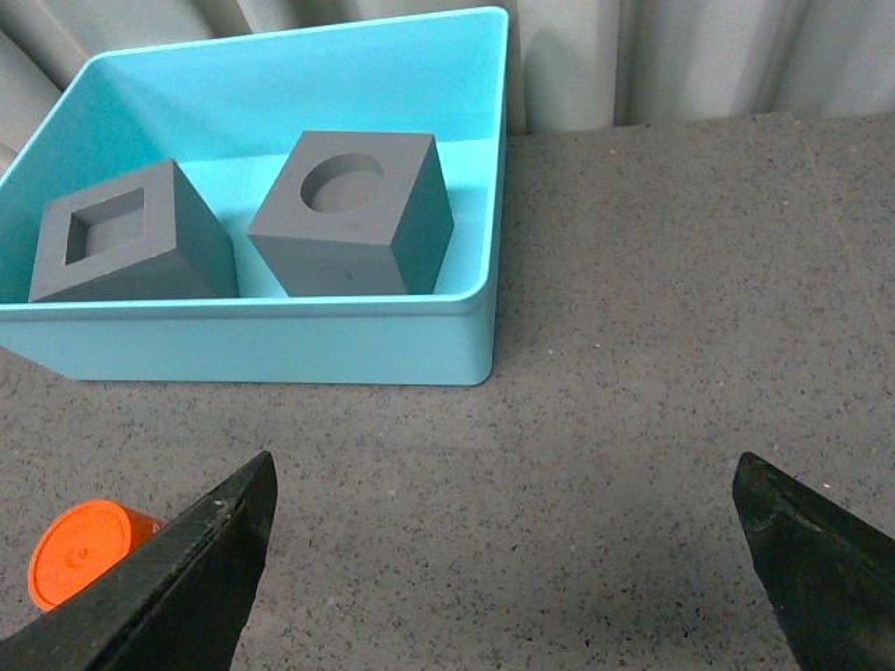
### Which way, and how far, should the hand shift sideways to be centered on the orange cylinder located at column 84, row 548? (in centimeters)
Left: 16.0 centimeters.

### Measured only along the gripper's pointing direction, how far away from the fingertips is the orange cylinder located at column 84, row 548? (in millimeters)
80 millimeters.

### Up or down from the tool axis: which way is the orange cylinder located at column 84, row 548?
Down.

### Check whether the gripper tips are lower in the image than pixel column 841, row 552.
No.

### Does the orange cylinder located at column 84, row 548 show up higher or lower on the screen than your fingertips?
Lower.

